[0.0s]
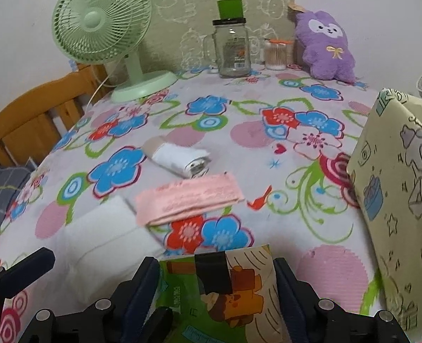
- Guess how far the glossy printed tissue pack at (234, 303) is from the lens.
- It's 8.8 cm away.
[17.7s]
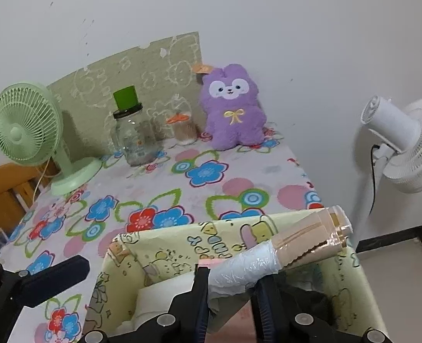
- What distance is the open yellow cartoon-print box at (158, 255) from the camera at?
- I'd say 20.1 cm.
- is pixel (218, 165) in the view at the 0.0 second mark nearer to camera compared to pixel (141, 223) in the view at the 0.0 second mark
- No.
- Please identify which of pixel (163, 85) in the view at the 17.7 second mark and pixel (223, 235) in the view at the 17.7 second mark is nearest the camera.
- I'd say pixel (223, 235) in the view at the 17.7 second mark.
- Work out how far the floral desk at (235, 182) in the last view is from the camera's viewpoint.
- I'd estimate 41.3 cm.
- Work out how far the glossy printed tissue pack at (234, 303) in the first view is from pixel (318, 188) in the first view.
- That's roughly 13.8 cm.
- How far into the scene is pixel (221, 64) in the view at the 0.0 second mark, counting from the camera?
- The depth is 44.3 cm.
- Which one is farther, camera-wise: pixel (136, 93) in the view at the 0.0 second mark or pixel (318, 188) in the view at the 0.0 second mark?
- Pixel (136, 93) in the view at the 0.0 second mark is deeper.
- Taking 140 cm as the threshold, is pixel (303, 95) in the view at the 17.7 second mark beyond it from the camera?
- No.
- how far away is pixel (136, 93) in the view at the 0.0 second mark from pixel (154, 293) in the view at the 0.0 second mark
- It comes to 44.7 cm.
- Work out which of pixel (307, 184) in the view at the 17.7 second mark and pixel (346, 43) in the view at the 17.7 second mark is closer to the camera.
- The closer one is pixel (307, 184) in the view at the 17.7 second mark.
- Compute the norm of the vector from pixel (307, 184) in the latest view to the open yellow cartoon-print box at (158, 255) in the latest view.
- Estimated: 27.8 cm.
